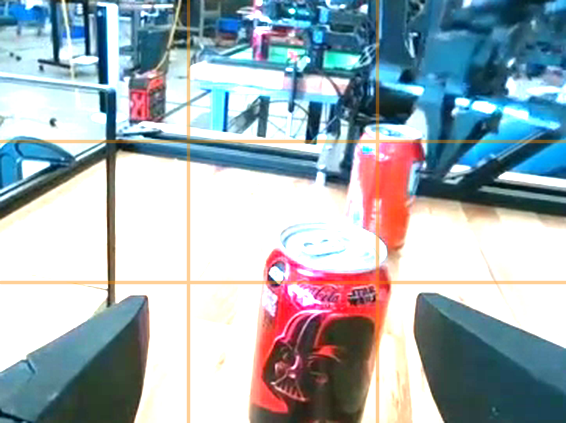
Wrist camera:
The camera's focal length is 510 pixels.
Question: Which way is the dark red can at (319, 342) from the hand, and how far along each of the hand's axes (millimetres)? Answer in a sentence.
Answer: From the current fingertip position, the dark red can at (319, 342) is reached by moving 26 millimeters right, 75 millimeters down and 109 millimeters forward.

